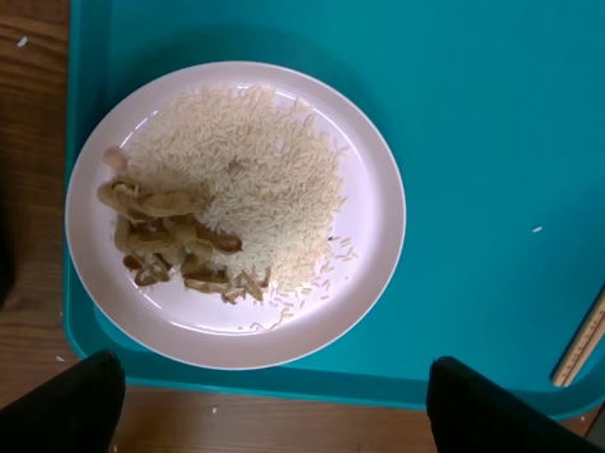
Say whether the spot at pixel (342, 342) is located less than 10 cm from the camera that shot this. no
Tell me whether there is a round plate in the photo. Yes, there is a round plate in the photo.
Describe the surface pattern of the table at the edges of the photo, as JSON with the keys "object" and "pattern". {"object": "table", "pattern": "wood grain"}
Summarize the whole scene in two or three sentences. A pale round plate holding white rice grains and a small pile of brownish, shriveled pieces sits on a teal tray. The tray rests on a brown wooden surface, with a few stray grains scattered around. Dark gripper fingers show at the bottom edge, and a wooden stick-like item lies at the right.
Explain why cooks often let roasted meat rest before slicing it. Resting lets the juices settle back into the meat, so less of them run out when it is sliced.
